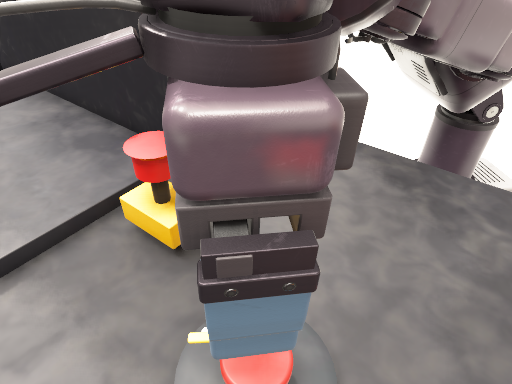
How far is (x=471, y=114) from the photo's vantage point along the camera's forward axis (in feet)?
2.99

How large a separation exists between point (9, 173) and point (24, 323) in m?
0.26

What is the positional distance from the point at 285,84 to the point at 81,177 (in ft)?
1.53

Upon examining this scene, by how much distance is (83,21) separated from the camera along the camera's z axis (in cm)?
52.9

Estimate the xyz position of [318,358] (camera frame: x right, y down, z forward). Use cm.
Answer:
(5.6, 14.8, 30.5)

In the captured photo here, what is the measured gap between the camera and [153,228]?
0.40m

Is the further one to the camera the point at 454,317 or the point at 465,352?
the point at 454,317

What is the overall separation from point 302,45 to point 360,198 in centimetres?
43.4

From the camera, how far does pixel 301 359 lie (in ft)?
1.00

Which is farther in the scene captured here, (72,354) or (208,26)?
(72,354)

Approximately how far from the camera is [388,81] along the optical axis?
3.47 metres

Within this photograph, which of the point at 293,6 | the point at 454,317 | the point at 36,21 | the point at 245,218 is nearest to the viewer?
the point at 293,6

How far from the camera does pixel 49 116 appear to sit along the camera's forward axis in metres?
0.64

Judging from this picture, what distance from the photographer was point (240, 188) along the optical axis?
0.11 m

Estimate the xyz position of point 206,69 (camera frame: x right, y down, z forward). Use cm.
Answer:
(-1.4, -3.5, 9.8)

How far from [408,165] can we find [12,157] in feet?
2.09

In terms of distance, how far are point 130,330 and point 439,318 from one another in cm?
31.2

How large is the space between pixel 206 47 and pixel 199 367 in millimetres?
282

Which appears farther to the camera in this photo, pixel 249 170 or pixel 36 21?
pixel 36 21

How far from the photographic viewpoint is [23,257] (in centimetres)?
39.3

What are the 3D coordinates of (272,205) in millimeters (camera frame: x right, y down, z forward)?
(5, 4, 113)

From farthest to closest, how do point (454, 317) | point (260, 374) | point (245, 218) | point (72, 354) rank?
1. point (454, 317)
2. point (72, 354)
3. point (260, 374)
4. point (245, 218)

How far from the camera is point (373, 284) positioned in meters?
0.38
